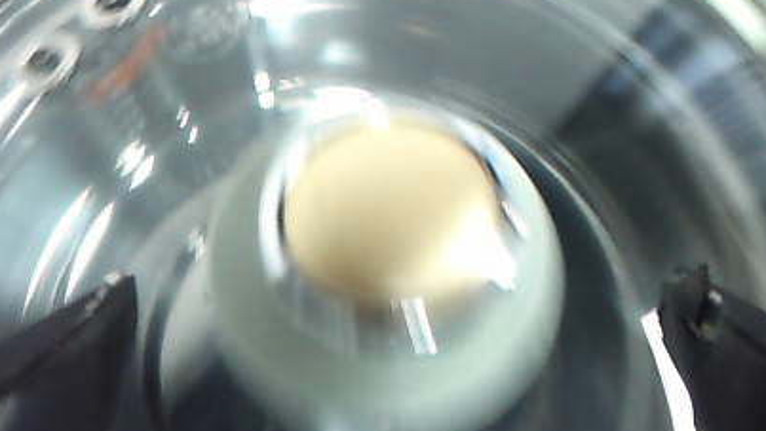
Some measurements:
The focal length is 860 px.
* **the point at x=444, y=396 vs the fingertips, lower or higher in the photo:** lower
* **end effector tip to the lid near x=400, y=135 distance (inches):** 1.4
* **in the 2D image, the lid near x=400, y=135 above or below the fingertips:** above
